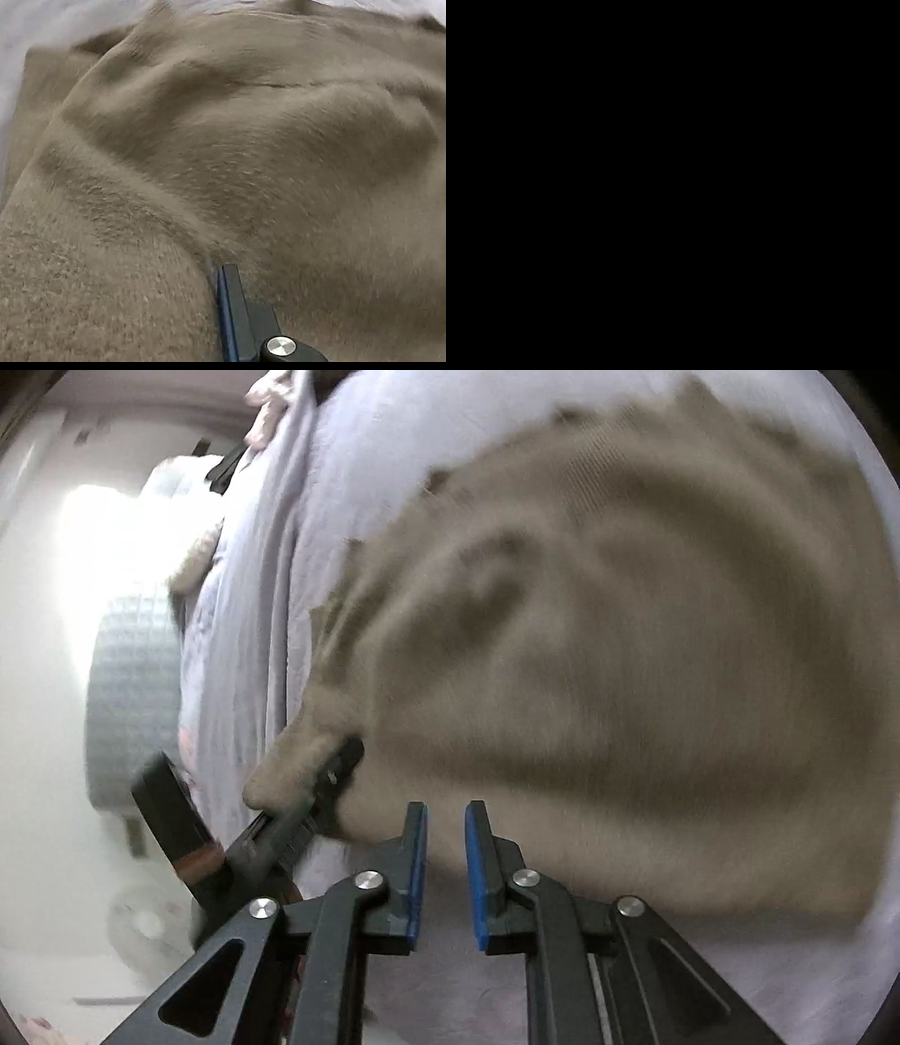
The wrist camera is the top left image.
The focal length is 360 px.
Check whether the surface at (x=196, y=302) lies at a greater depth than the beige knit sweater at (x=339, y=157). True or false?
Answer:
false
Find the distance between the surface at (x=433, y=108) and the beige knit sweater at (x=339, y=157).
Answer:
0.087 meters
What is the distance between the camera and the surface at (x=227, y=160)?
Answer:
0.150 meters
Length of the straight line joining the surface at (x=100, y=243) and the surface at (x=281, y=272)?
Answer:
0.067 meters
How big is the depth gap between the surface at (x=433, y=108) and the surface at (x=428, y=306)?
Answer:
0.055 meters
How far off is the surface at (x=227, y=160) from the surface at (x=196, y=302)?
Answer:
0.064 meters
